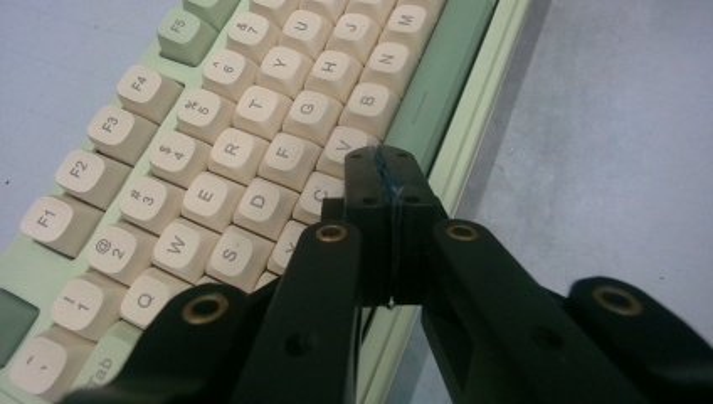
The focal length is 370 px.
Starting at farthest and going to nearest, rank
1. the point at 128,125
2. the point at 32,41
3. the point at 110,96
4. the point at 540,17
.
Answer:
the point at 32,41 > the point at 110,96 > the point at 540,17 > the point at 128,125

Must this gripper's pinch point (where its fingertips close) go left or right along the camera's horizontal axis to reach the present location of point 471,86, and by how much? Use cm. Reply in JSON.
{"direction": "right", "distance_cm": 3.7}

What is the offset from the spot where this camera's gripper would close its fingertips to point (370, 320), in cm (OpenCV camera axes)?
(0.0, 4.1, 0.4)

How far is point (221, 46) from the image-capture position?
148mm

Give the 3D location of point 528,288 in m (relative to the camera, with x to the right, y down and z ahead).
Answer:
(0.029, 0.015, 0.062)

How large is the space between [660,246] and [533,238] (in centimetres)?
4.0

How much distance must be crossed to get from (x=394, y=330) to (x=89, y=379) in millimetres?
91

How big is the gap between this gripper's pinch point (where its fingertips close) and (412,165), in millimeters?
15

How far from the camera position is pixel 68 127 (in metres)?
0.188

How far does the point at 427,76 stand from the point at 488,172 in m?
0.044

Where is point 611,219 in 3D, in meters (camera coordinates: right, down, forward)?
(0.090, 0.006, 0.129)

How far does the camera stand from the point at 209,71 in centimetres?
13.6

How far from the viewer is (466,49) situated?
131mm

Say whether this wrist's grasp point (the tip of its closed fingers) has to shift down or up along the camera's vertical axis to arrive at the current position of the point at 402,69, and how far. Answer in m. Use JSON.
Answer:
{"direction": "up", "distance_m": 0.043}

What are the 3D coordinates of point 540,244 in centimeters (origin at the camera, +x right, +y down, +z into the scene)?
(6.5, 1.5, 13.0)

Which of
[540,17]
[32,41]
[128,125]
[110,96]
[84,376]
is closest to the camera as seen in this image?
[84,376]

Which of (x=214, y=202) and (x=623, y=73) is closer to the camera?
(x=214, y=202)

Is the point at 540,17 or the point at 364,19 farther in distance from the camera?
the point at 540,17

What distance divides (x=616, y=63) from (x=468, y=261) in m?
0.136

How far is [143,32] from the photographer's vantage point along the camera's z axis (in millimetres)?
203

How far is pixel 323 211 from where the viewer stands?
0.095 m

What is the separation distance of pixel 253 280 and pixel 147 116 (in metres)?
0.077

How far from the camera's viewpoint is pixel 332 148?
123 mm

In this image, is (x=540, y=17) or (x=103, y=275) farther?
(x=540, y=17)

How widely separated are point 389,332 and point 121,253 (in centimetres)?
8.9

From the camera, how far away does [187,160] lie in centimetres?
12.6

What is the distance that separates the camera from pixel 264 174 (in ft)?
0.410
